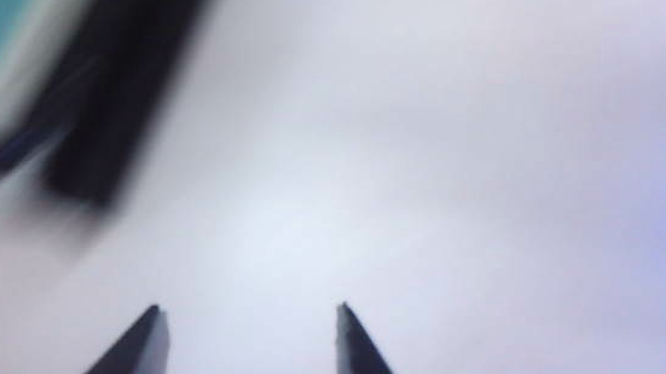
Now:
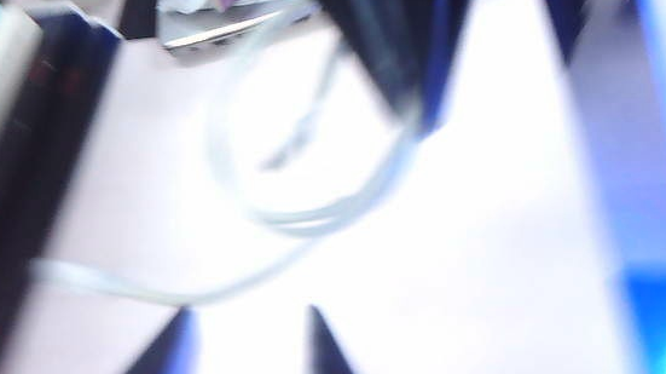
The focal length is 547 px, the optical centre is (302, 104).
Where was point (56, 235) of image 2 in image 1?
[195, 21]
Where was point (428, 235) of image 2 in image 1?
[648, 78]
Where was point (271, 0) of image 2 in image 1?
out of view
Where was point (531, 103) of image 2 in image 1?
out of view
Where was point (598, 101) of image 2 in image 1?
out of view
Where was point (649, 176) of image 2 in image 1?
out of view
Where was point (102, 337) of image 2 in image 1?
[245, 126]
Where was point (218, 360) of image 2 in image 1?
[378, 168]
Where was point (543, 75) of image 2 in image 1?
out of view
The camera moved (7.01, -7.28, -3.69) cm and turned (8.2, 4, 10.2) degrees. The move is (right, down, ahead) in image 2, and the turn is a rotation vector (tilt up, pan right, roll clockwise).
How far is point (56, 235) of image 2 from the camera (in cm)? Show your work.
In image 1: (195, 21)
Lens distortion: small
Corrected for the turn = (195, 21) rotated by (-8.2, -4, -10.2) degrees = (150, 123)
Parallax in y = 123 − 235 = -112 px
Pixels from centre = 123 − 104 = 19 px
Depth = (focal length × move down − pixels from centre × move ahead) / parallax = (547 × (-7.28) − 19 × (-3.69)) / (-112) = (-3982.16 − (-70.11)) / (-112) = -3912.05 / (-112) = 34.9 cm
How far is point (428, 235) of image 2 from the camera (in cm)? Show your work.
In image 1: (648, 78)
Lens distortion: small
Corrected for the turn = (648, 78) rotated by (-8.2, -4, -10.2) degrees = (593, 100)
Parallax in x = 593 − 428 = 165 px
Pixels from centre = 593 − 302 = 291 px
Depth = (focal length × move right − pixels from centre × move ahead) / parallax = (547 × 7.01 − 291 × (-3.69)) / 165 = (3834.47 − (-1073.79)) / 165 = 4908.26 / 165 = 29.7 cm
